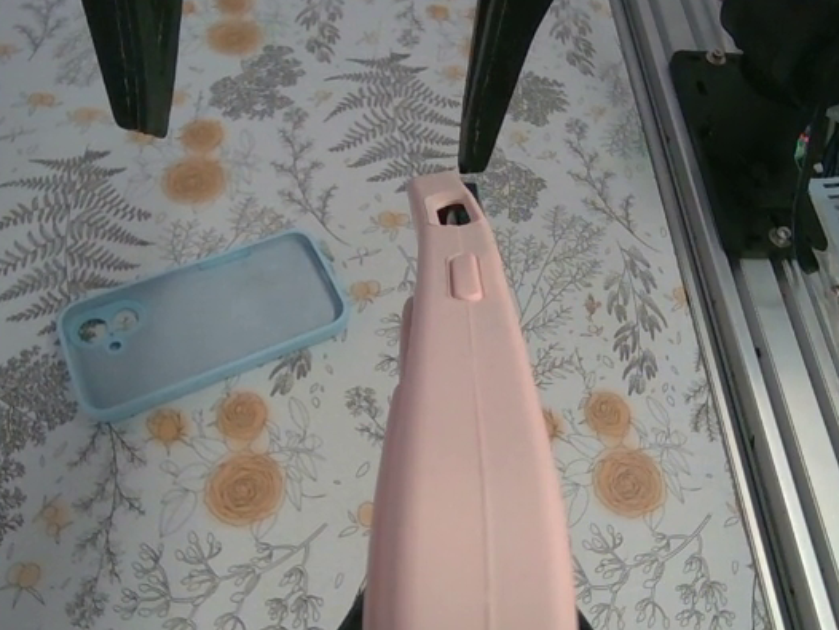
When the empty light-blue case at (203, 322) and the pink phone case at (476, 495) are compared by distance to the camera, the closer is the pink phone case.
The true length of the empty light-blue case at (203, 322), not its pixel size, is 6.1 in.
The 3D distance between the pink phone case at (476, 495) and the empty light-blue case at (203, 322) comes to 14.4 in.
